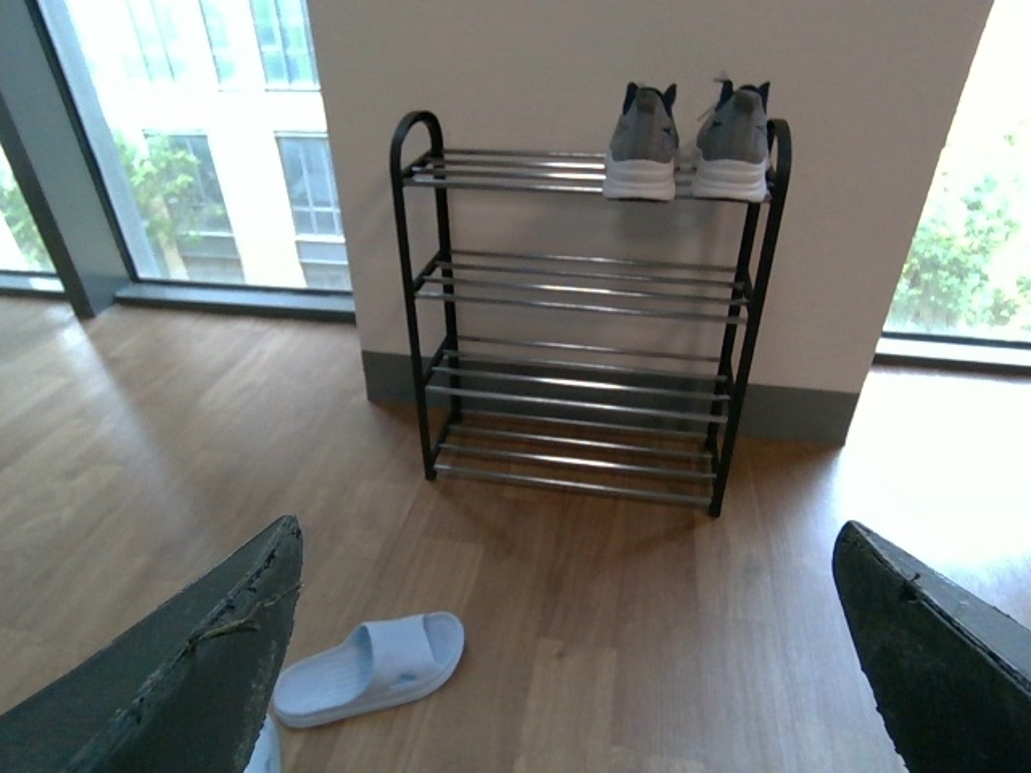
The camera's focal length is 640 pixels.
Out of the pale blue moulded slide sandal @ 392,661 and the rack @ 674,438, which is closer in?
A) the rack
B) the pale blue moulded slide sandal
B
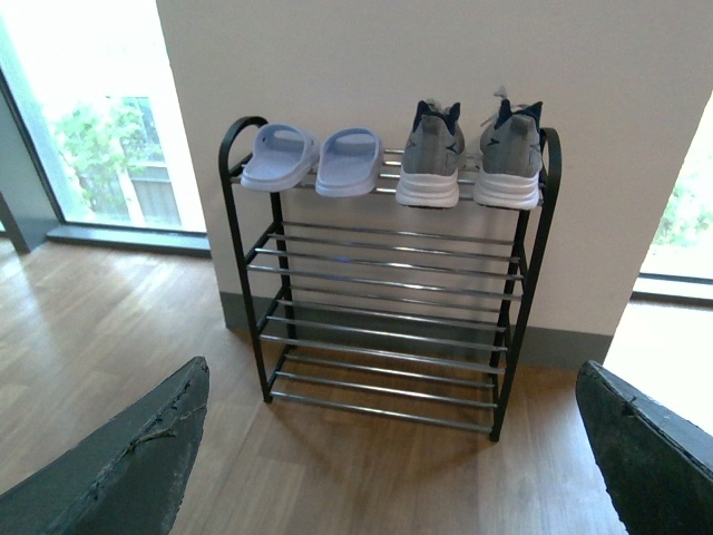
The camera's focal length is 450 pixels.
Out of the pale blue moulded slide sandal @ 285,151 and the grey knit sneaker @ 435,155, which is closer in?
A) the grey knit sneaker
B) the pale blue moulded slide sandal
A
